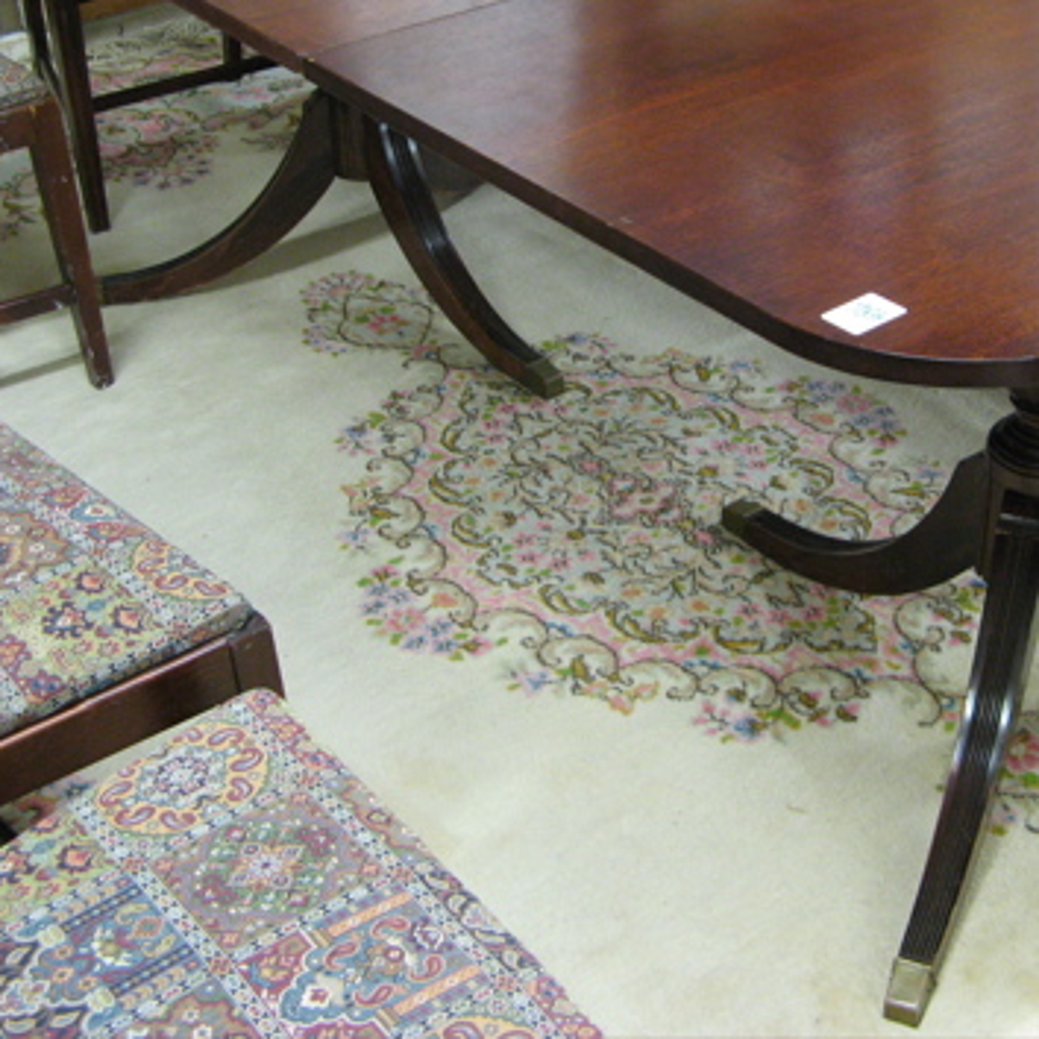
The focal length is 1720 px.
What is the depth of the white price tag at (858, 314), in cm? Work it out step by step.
Edge pixels: (820, 318), (907, 312)
True size ≈ 6.1 cm
Size in the image = sqrt((907 - 820)^2 + (318 - 312)^2) = 87 px
Distance from the camera = focal length * true size / size in the image = 1720 * 6.1 / 87 = 120.6 cm
